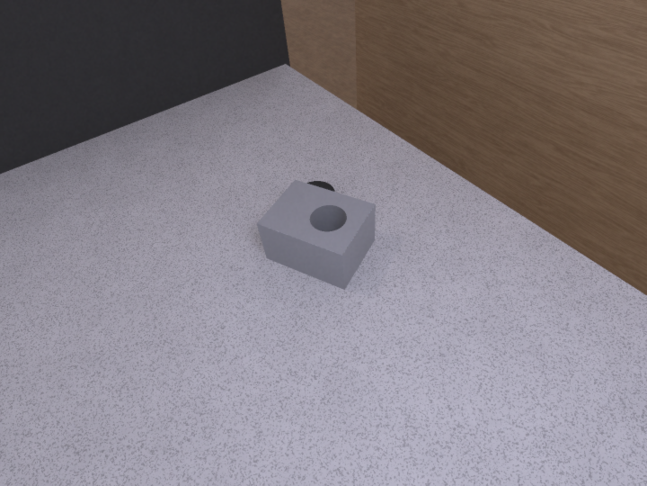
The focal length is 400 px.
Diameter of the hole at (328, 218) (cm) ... 4.9 cm
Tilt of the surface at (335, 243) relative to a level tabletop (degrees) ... 0 degrees
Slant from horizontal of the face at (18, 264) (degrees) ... 0 degrees
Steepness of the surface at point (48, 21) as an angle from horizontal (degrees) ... 90 degrees
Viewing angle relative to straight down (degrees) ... 41 degrees
